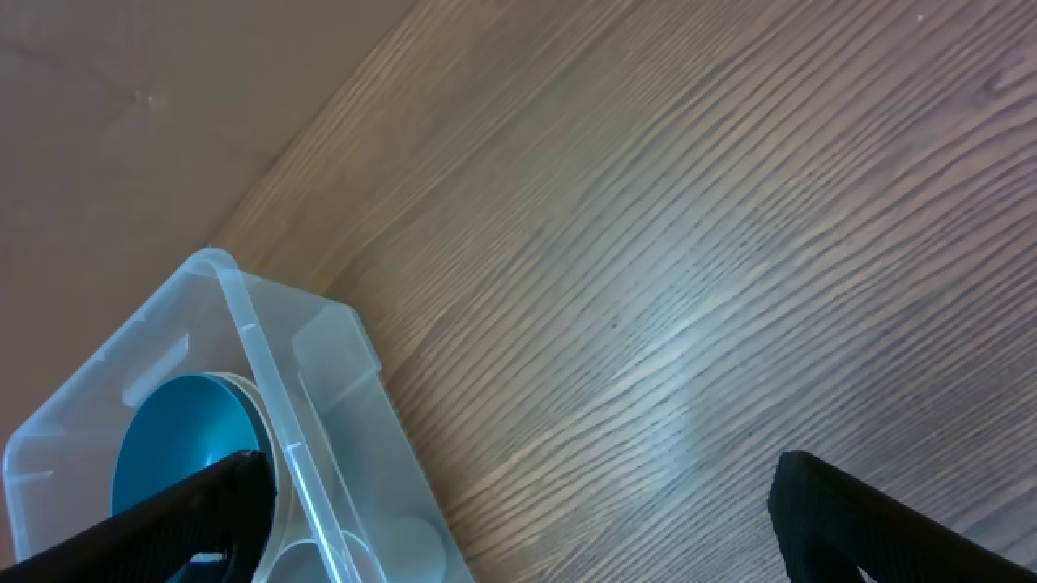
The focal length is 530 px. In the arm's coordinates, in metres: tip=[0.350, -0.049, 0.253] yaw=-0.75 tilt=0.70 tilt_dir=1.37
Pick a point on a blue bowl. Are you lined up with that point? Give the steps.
Blue bowl: pixel (196, 423)
Going straight down, the gripper lands at: (681, 403)
Gap right in the image: about -0.379 m
Gap up in the image: about -0.027 m
Image right, in the arm's axes = (cos(yaw), sin(yaw)) = (cos(-0.75), sin(-0.75)) = (0.732, -0.682)
Image up, in the arm's axes = (-sin(yaw), cos(yaw)) = (0.682, 0.732)
Move = gap right * image right + gap up * image up = -0.379 * (0.732, -0.682) + (-0.027) * (0.682, 0.732) = (-0.296, 0.239) m
Target = tip + move = (0.350, -0.049) + (-0.296, 0.239) = (0.054, 0.190) m
Length of the move = sqrt((-0.296)^2 + 0.239^2) = 0.380 m
Lined up (within 0.02 m)? 0.380 >= 0.02, so no
